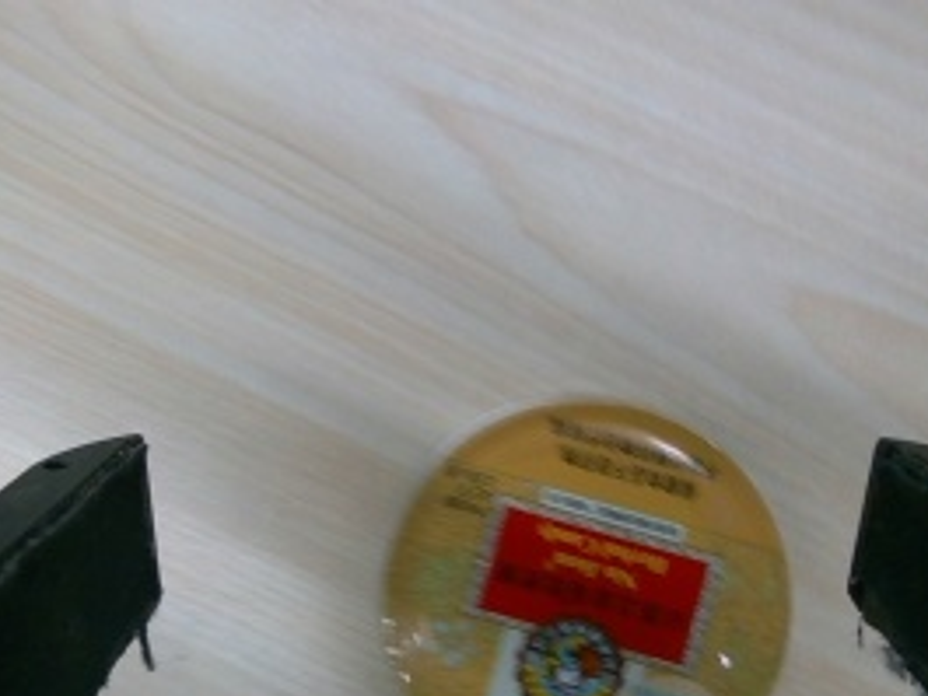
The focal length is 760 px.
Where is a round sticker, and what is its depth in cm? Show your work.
Pixel: (586, 603)
Endpoints: (386, 605), (786, 605)
Span in pixels = 786 - 386 = 400 px
Physical span: about 6.8 cm
Depth = focal length * physical span / span in pixels = 760 * 6.8 / 400 = 12.9 cm
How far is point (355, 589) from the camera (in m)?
0.15
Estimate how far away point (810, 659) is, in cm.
15.4
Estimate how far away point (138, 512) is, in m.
0.09
